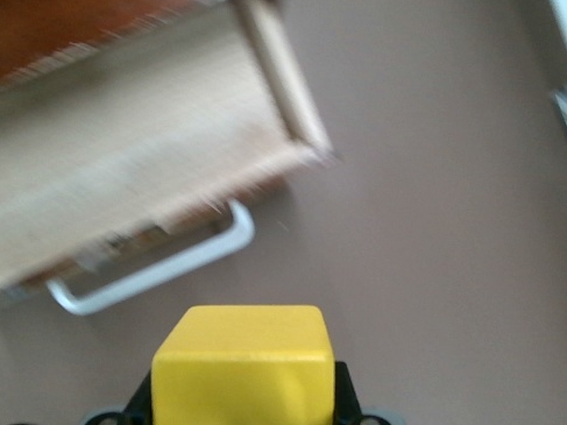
So how far away from us is the point at x=468, y=99 in this picture in cm?
=> I'd say 54.4cm.
Which is farther from the spot the photo was taken from, the point at x=108, y=141 or the point at x=497, y=418?
=> Probably the point at x=497, y=418.
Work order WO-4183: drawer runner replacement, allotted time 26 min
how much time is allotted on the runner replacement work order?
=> The work order allots 26 min.
How much further from the camera does the point at x=30, y=15 appear to be than the yellow block at x=242, y=401 in cm?
=> Just about 17.8cm.
Please determine whether the point at x=126, y=32 is closer to the camera than the point at x=458, y=274. (Y/N)
=> Y.
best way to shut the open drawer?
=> Push the middle of its front slowly and evenly so it doesn't jam.
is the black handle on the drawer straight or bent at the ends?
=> The handle is light silver-grey, not black, and it's bent at the ends.
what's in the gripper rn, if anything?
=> a yellow block
